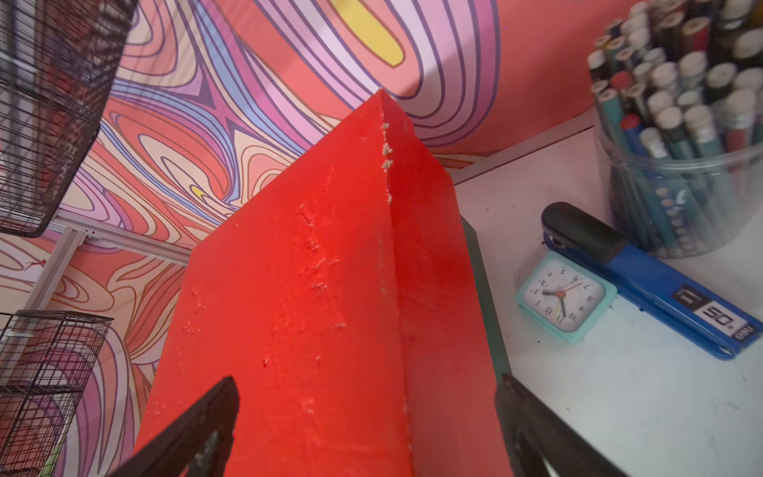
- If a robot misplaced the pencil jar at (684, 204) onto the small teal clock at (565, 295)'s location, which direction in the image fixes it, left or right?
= right
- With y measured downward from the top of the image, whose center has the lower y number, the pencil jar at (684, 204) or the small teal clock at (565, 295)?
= the pencil jar
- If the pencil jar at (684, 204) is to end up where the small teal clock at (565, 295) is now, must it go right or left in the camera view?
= left
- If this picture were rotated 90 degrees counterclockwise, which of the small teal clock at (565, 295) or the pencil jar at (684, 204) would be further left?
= the pencil jar
